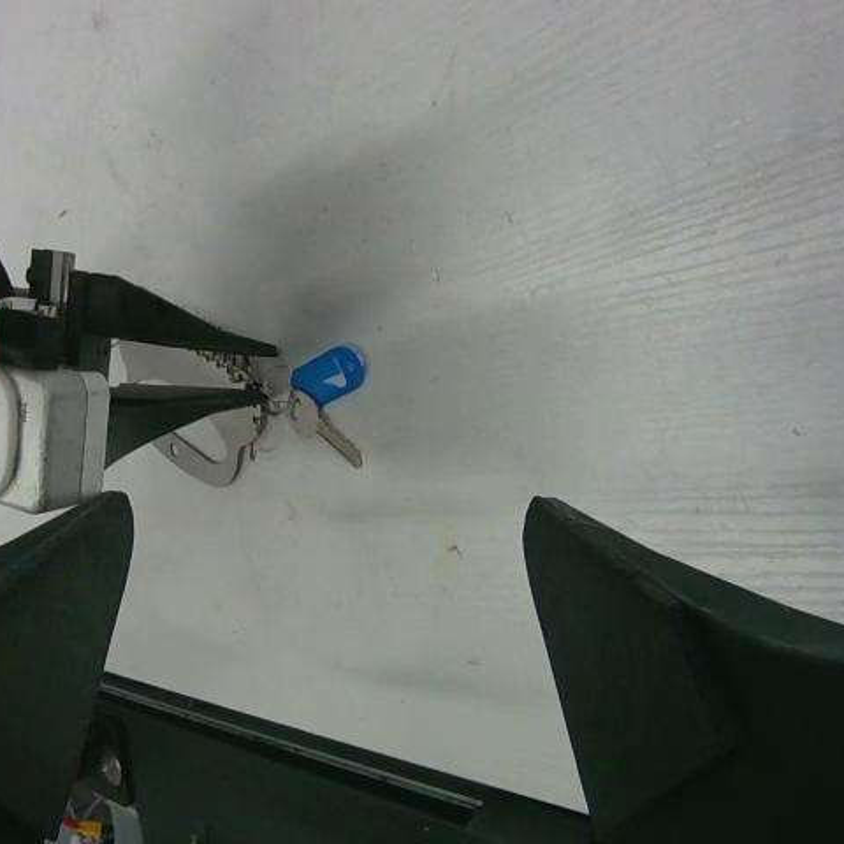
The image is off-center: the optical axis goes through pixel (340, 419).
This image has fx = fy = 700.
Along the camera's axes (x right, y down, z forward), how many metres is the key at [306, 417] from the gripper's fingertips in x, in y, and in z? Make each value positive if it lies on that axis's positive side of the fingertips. [-0.014, -0.020, 0.199]
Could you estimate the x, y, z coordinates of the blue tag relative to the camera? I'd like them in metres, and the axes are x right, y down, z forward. [-0.003, -0.021, 0.325]
